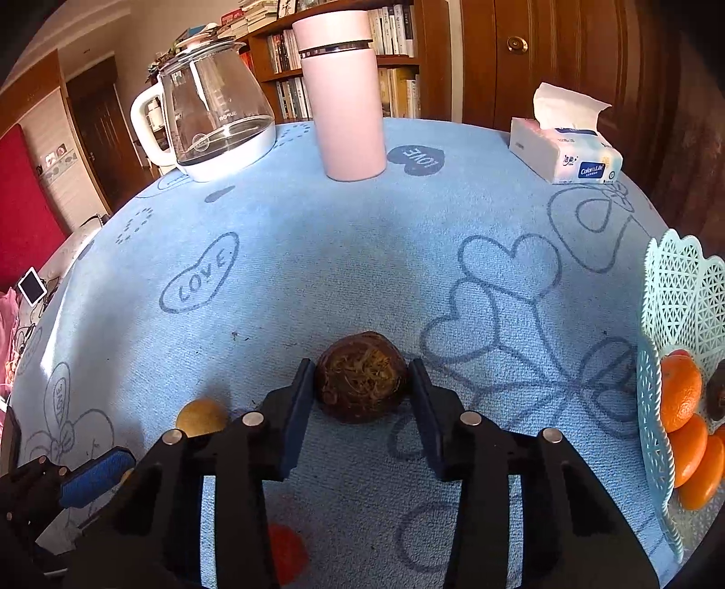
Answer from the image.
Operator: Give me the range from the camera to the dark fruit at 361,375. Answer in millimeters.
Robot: 108
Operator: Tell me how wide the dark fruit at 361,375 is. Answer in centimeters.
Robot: 4.0
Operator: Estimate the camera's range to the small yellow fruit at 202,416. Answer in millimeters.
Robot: 103
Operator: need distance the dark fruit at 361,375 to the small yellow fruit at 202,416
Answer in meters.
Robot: 0.075
